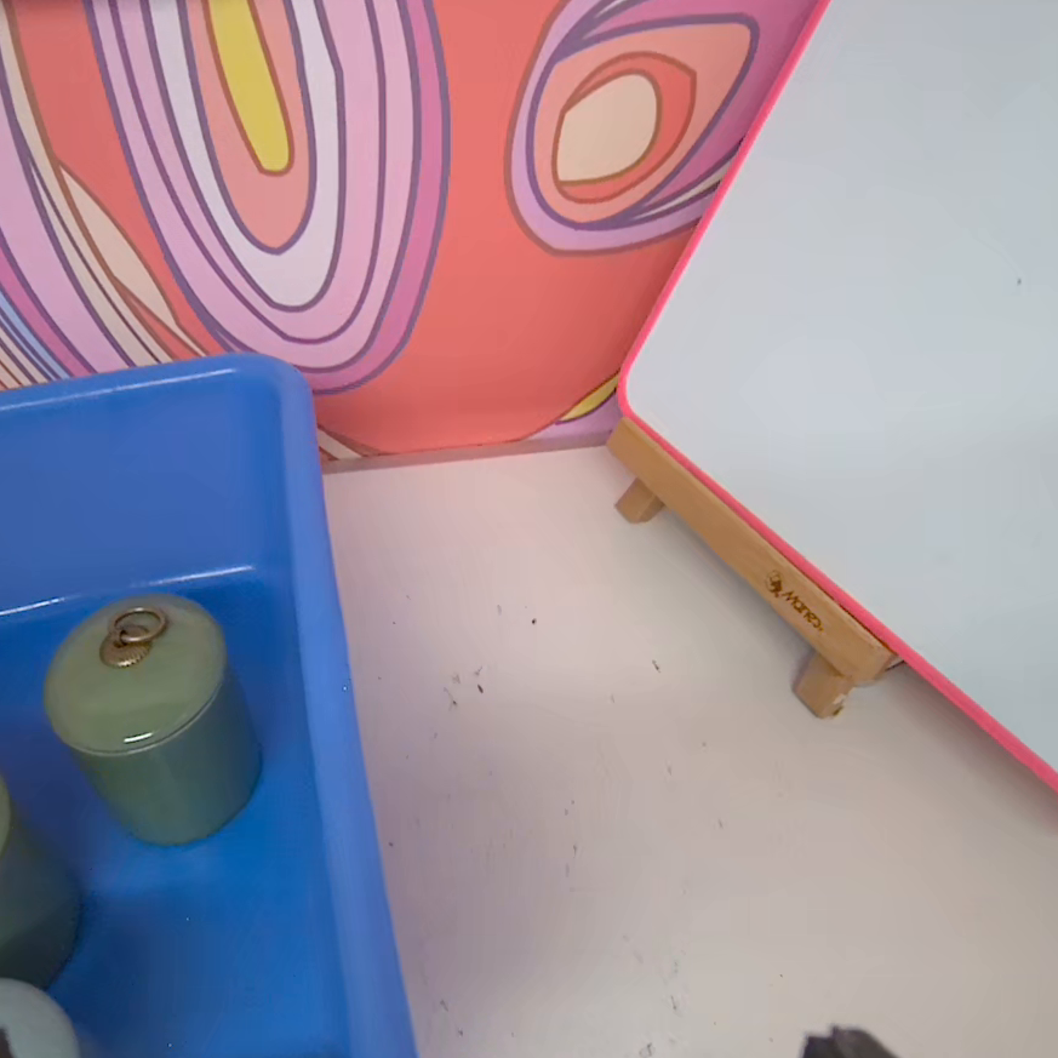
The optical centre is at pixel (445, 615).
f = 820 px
Input: How is the tea canister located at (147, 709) positioned relative to the camera? Give its x, y, z in centimeters, where the axes are x right, y down, z forward.
Output: (-11.4, 3.7, 34.1)
